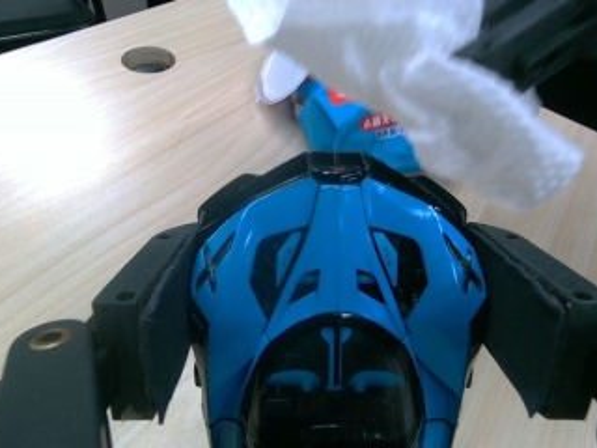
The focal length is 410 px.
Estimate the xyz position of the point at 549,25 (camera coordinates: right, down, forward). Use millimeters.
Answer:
(72, -57, 116)

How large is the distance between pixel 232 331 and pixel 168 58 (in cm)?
37.8

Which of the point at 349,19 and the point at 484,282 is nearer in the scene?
the point at 484,282

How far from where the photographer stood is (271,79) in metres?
0.347

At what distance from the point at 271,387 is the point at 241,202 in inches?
1.42

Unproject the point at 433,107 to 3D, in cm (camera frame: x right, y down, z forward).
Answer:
(3.8, -3.3, 11.4)

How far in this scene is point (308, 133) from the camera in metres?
0.317

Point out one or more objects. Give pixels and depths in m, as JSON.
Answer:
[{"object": "packet", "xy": [353, 127], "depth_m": 0.280}, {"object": "car", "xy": [336, 299], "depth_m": 0.076}, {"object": "wipe", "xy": [420, 83], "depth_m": 0.113}]

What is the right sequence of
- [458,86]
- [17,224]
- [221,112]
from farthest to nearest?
[221,112], [17,224], [458,86]

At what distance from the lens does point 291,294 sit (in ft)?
0.251

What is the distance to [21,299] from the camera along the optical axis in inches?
8.50

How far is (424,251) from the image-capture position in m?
0.078

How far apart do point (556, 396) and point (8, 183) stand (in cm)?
31.2

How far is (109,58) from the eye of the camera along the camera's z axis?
37.4cm

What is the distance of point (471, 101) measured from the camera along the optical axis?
11.0 centimetres

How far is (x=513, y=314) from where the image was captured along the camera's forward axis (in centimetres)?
7.5

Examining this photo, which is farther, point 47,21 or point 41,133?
point 47,21

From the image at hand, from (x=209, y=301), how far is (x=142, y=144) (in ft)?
0.855
